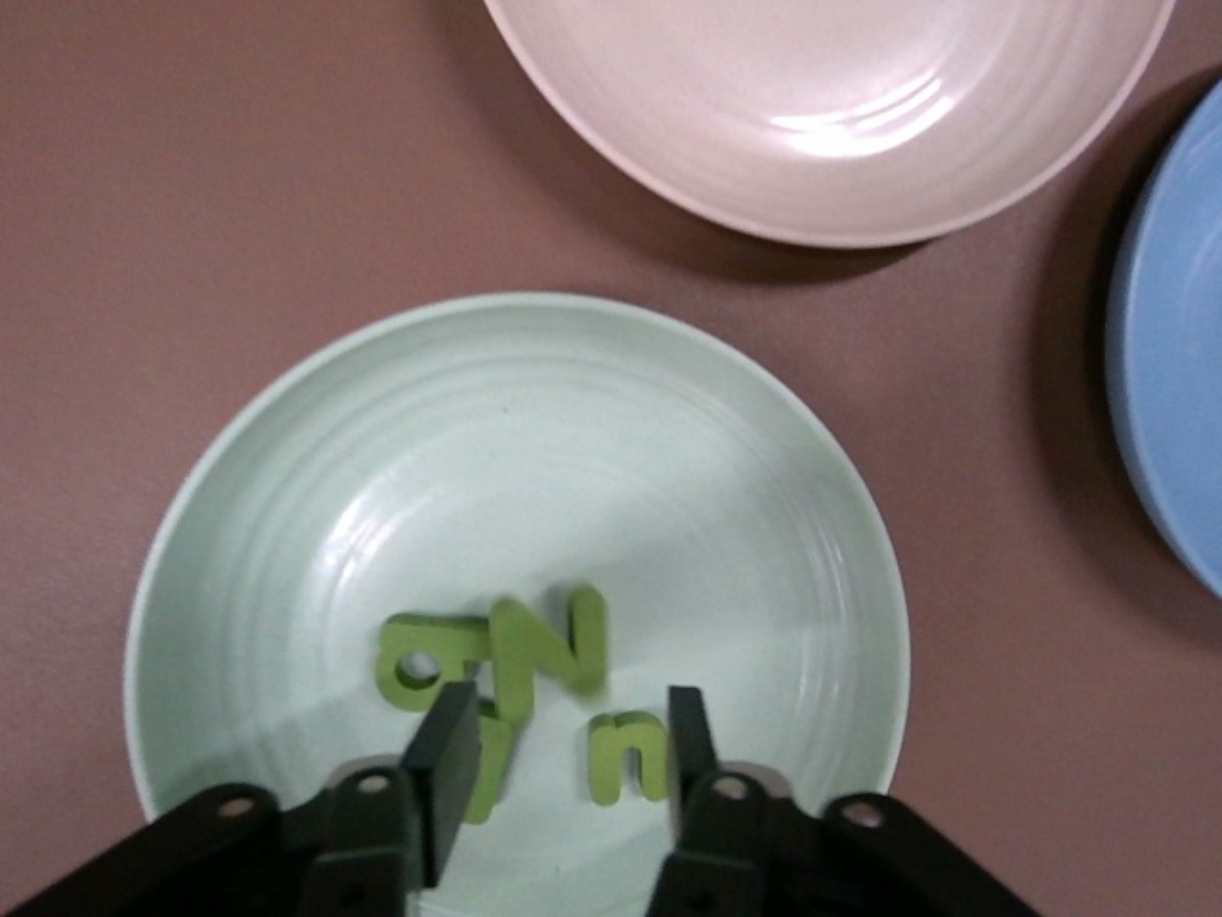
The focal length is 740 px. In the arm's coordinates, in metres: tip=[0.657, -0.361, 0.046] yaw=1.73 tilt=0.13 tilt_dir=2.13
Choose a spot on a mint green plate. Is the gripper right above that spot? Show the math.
Mint green plate: at (516, 440)
Where the gripper would land: (561, 684)
Offset right in the picture ≈ -0.010 m
Offset up in the picture ≈ 0.068 m
Picture right, in the arm's axes = (cos(yaw), sin(yaw)) = (cos(1.73), sin(1.73)) = (-0.159, 0.987)
Picture up, in the arm's axes = (-sin(yaw), cos(yaw)) = (-0.987, -0.159)
Move = offset right × picture right + offset up × picture up = -0.010 × (-0.159, 0.987) + 0.068 × (-0.987, -0.159) = (-0.066, -0.021) m
New position = tip + move = (0.657, -0.361) + (-0.066, -0.021) = (0.591, -0.382) m
Distance to move = √((-0.066)² + (-0.021)²) = 0.069 m
Lined up (within 0.02 m)? 0.069 ≥ 0.02, so no
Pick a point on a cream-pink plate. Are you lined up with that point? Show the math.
Cream-pink plate: at (823, 94)
Where the gripper would land: (561, 684)
Offset right in the picture ≈ 0.078 m
Offset up in the picture ≈ 0.164 m
Picture right, in the arm's axes = (cos(yaw), sin(yaw)) = (cos(1.73), sin(1.73)) = (-0.159, 0.987)
Picture up, in the arm's axes = (-sin(yaw), cos(yaw)) = (-0.987, -0.159)
Move = offset right × picture right + offset up × picture up = 0.078 × (-0.159, 0.987) + 0.164 × (-0.987, -0.159) = (-0.174, 0.051) m
New position = tip + move = (0.657, -0.361) + (-0.174, 0.051) = (0.483, -0.310) m
Distance to move = √((-0.174)² + 0.051²) = 0.181 m
Lined up (within 0.02 m)? 0.181 ≥ 0.02, so no
